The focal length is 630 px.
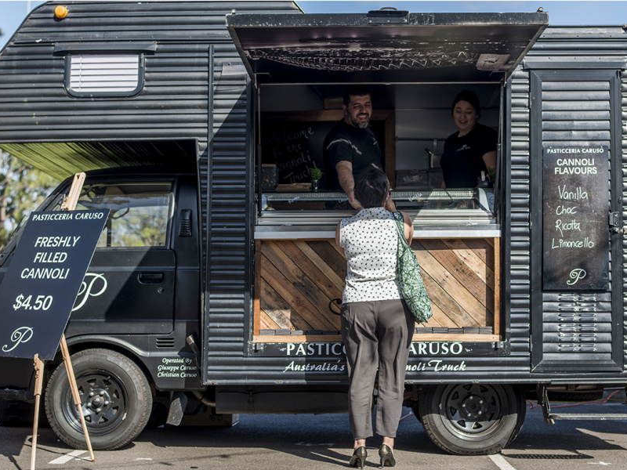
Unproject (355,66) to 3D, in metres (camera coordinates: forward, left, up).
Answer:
(4.88, -0.32, 1.30)

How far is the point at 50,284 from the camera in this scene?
452 cm

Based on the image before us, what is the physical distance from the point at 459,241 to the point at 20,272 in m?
3.21

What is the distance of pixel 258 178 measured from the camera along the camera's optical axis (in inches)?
190

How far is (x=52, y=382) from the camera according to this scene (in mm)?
4818

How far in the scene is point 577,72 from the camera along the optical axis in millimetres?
4652

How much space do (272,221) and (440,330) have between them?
1.48 metres

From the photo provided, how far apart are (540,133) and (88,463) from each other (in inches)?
158

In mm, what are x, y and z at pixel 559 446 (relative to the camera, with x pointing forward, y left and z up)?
(5042, -1972, -1696)

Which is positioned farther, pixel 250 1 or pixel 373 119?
pixel 373 119

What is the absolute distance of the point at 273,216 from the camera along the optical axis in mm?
4789

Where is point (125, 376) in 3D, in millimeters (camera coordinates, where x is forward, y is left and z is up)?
(4744, 1406, -1056)

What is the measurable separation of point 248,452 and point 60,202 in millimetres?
2486

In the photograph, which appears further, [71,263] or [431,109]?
[431,109]

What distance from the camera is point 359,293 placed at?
14.2 ft

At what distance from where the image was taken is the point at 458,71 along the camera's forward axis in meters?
5.23

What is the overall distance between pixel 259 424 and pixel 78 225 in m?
2.76

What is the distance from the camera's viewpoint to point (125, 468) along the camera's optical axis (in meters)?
4.36

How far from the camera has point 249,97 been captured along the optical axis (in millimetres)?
4733

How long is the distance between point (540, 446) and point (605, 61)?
3.03 meters

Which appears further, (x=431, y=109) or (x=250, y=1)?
(x=431, y=109)
